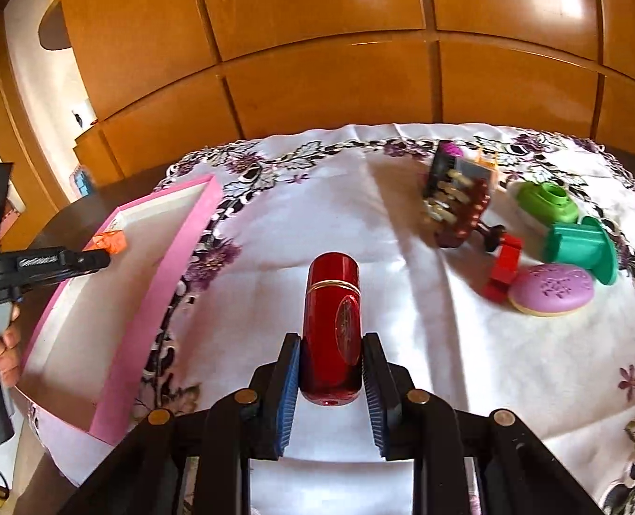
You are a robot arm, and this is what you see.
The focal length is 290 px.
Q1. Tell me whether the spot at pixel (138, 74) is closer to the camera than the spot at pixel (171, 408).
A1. no

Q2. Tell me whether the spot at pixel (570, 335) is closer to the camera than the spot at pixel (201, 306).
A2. yes

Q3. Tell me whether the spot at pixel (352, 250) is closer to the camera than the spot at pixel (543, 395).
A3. no

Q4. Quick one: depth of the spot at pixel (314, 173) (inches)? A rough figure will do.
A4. 13 inches

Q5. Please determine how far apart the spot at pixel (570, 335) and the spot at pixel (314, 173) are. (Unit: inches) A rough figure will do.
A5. 12 inches

